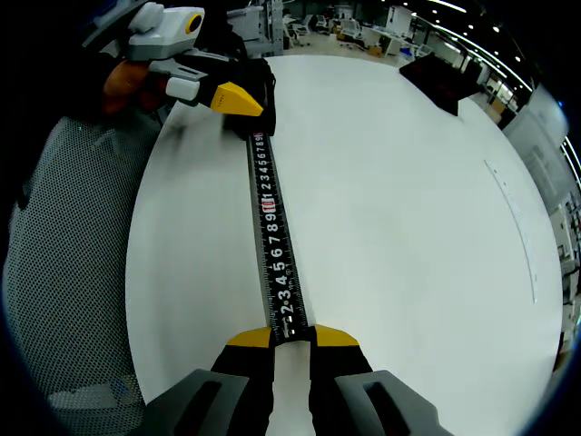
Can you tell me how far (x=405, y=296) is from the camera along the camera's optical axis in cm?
13.2

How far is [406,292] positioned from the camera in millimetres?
134

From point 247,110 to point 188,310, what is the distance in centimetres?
18.5

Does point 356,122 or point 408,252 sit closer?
point 408,252

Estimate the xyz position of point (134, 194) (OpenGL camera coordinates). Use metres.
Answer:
(-0.205, 0.047, -0.184)

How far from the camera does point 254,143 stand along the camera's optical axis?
184mm

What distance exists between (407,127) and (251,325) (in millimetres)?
312

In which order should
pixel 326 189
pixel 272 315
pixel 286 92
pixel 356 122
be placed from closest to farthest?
1. pixel 272 315
2. pixel 326 189
3. pixel 356 122
4. pixel 286 92

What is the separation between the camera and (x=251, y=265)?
14.3 centimetres

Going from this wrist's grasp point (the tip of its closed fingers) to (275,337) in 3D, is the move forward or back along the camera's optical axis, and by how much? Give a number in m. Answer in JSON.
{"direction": "back", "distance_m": 0.025}

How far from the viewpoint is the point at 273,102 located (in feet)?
0.569

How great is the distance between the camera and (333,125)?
208 mm

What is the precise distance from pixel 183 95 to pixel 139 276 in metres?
0.177

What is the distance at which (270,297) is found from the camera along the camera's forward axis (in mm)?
114

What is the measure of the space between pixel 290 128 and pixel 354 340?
0.711 feet

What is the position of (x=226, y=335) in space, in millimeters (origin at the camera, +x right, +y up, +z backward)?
(-49, -77, -121)

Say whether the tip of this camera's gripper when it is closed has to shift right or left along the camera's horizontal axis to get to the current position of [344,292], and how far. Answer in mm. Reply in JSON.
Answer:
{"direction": "right", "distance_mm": 35}

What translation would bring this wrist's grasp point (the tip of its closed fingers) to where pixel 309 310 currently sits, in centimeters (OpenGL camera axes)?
(0.8, 0.5, -0.5)

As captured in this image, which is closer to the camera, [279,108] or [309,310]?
[309,310]

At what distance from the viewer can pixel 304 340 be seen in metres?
0.104

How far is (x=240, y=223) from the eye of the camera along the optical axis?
0.512 feet

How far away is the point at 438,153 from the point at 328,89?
19.8 cm

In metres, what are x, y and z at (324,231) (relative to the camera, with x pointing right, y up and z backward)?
(0.026, 0.000, -0.154)

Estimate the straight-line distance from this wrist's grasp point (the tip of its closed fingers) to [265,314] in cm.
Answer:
2.4

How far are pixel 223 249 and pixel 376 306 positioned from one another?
12.9cm

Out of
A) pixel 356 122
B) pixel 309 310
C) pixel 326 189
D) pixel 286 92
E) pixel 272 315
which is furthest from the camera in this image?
pixel 286 92
